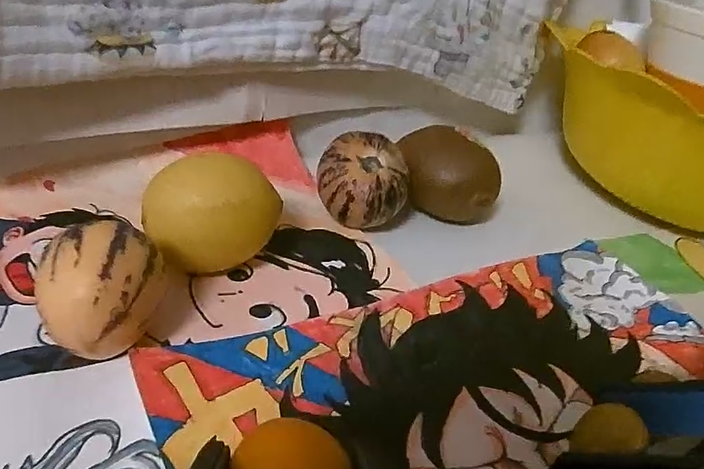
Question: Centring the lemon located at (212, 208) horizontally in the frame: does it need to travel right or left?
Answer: right

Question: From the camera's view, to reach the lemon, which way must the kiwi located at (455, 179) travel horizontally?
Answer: left

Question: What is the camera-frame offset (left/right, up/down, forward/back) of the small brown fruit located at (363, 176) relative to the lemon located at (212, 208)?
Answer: 69 mm to the right, 23 mm up, 37 mm forward

